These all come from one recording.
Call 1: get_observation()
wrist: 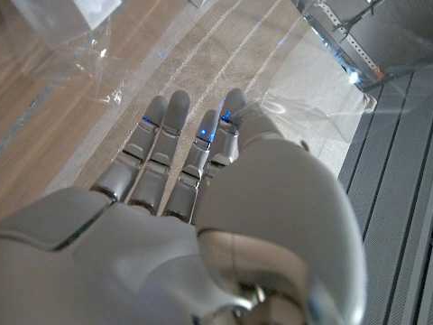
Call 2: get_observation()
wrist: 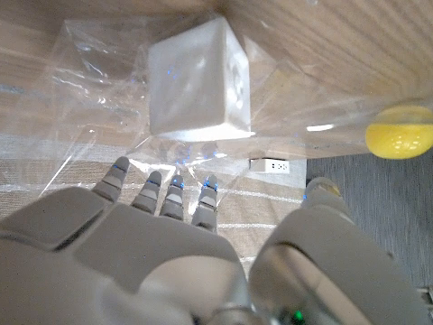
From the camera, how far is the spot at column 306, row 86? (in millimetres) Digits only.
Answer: 200
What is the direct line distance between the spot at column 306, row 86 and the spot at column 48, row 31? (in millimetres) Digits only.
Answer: 205
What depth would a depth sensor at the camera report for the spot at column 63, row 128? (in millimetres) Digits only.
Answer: 311
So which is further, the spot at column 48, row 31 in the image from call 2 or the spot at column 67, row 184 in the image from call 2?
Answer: spot at column 67, row 184 in the image from call 2
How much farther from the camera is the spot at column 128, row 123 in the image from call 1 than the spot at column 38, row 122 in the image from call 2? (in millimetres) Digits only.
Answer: 273
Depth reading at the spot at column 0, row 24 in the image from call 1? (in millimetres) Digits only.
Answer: 160
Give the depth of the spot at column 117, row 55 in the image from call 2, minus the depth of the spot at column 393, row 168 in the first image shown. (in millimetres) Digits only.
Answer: -1440
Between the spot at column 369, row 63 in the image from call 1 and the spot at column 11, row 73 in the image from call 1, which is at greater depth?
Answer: spot at column 369, row 63 in the image from call 1
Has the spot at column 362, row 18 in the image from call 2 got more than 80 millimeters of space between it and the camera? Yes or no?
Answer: Yes
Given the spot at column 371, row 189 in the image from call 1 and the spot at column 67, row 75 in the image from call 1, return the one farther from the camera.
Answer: spot at column 371, row 189 in the image from call 1
